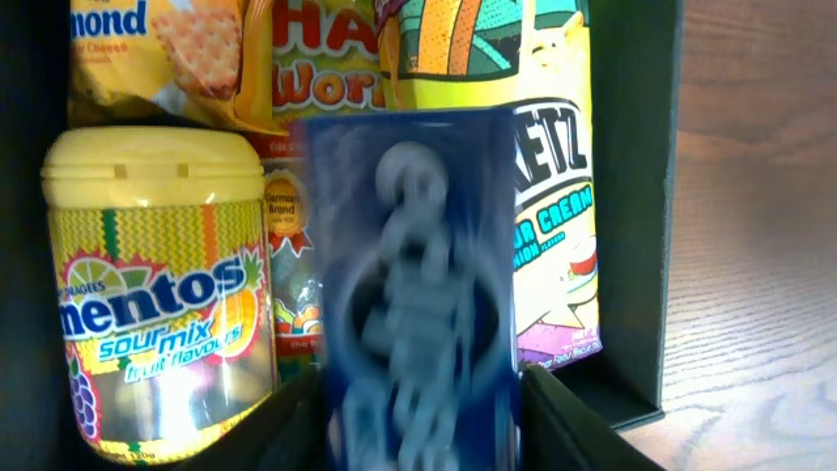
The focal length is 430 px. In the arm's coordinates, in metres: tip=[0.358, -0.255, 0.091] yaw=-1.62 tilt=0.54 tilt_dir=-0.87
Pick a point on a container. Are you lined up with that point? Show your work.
Container: pixel (152, 189)
Where the gripper would land: (417, 386)
Gap right in the image ≈ -0.055 m
Gap up in the image ≈ 0.043 m
Image right, in the arm's axes = (cos(yaw), sin(yaw)) = (cos(-1.62), sin(-1.62)) = (-0.049, -0.999)
Image up, in the arm's axes = (-sin(yaw), cos(yaw)) = (0.999, -0.049)
Move = gap right × image right + gap up × image up = -0.055 × (-0.049, -0.999) + 0.043 × (0.999, -0.049) = (0.046, 0.053) m
Target = tip + move = (0.358, -0.255) + (0.046, 0.053) = (0.404, -0.202) m
Distance to move = √(0.046² + 0.053²) = 0.070 m
Lined up (within 0.02 m)? 0.070 ≥ 0.02, so no
